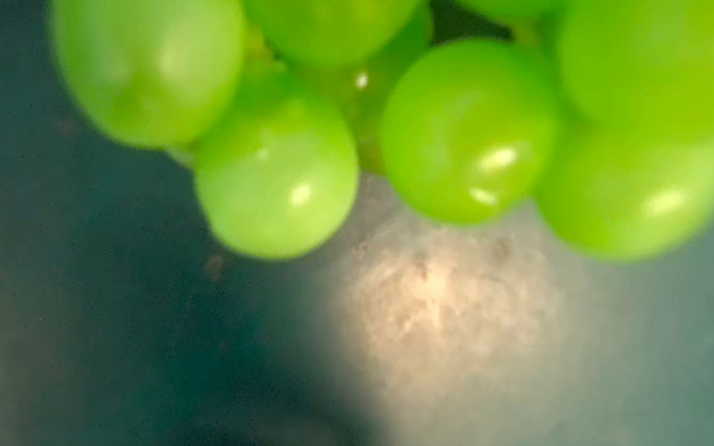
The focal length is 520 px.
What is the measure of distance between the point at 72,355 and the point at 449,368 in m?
0.077

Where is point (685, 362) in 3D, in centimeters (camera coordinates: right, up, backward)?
(7.2, -3.0, -12.6)

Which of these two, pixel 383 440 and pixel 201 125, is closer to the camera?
pixel 201 125

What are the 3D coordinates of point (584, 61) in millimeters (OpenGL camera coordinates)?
(19, 13, -49)

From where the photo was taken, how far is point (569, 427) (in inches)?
4.84

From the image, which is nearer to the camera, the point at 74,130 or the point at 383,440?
the point at 74,130

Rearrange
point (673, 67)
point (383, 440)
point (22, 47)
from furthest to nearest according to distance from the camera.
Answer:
1. point (383, 440)
2. point (22, 47)
3. point (673, 67)

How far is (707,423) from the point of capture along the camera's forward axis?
0.435 ft

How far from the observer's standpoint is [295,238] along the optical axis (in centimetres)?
5.6

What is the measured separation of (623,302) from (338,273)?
63 millimetres

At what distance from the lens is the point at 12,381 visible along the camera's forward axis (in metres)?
0.089

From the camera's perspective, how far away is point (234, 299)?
0.317 ft

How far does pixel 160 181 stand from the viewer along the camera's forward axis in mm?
88

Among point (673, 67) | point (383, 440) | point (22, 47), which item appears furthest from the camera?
point (383, 440)

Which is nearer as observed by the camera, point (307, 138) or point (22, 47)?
point (307, 138)

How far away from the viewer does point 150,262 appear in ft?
0.298

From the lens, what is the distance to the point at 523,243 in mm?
109

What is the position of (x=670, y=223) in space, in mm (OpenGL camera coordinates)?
(30, 0, -56)

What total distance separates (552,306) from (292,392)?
57mm

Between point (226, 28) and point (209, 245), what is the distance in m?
0.052

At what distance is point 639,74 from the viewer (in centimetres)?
4.7

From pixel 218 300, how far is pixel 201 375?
1.5 cm

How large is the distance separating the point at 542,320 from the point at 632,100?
0.244 feet
